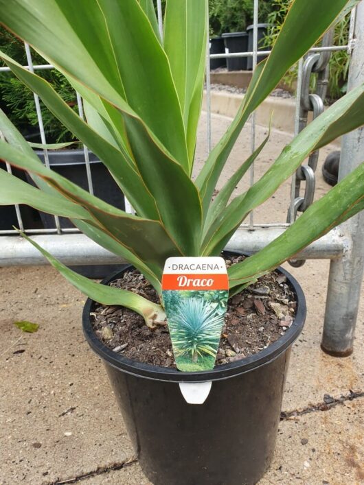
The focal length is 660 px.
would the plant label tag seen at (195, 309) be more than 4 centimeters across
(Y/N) Y
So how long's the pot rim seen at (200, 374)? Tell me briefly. 22 centimeters or so.
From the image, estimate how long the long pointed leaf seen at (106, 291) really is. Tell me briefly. Looks like 20 centimeters.
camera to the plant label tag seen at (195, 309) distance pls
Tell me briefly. About 67 centimeters.
